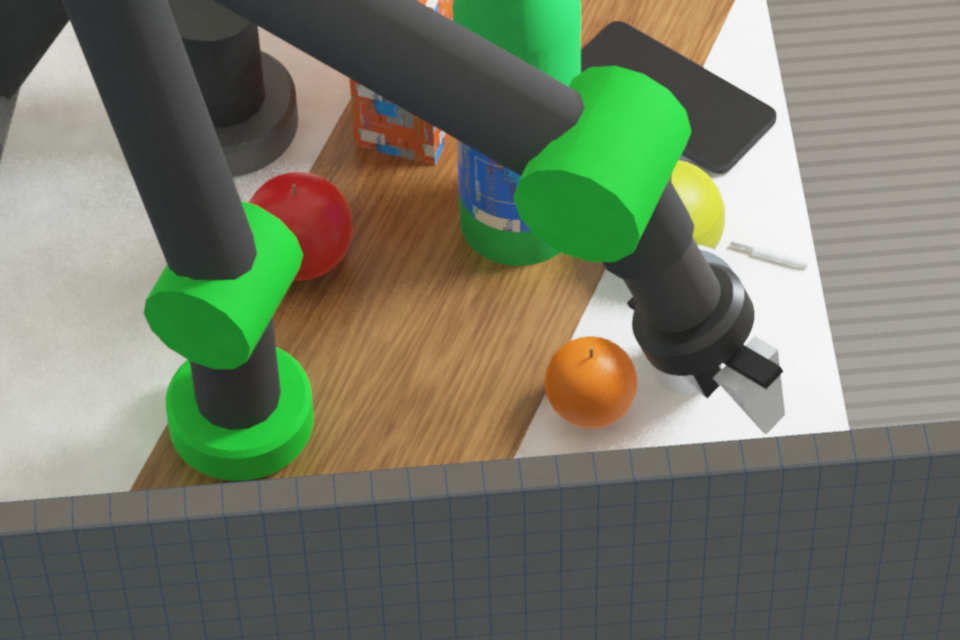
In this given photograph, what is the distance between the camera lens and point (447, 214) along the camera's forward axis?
97.15 inches

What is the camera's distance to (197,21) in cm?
236.8

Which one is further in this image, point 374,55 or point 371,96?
point 371,96

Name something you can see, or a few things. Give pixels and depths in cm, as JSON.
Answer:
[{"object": "phone", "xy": [698, 90], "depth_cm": 252.6}]

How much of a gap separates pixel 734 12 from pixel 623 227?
2.342ft

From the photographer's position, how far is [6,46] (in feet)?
7.761

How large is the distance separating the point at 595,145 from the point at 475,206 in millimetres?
508

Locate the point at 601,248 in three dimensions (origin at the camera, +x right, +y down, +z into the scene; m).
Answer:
(0.070, -0.041, 1.931)

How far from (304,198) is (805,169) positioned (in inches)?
41.37

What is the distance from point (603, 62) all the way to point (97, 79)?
0.589m

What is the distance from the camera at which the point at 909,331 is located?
3.209 m

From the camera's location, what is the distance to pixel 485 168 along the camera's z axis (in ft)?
7.739

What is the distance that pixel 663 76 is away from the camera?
2535 millimetres

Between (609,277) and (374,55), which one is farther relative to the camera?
(609,277)

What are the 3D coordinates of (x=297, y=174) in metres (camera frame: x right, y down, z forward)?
(-0.132, -0.105, 2.406)

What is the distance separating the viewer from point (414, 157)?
2496 millimetres

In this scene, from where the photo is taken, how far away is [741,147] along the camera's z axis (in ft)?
8.172

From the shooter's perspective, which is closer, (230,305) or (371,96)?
(230,305)
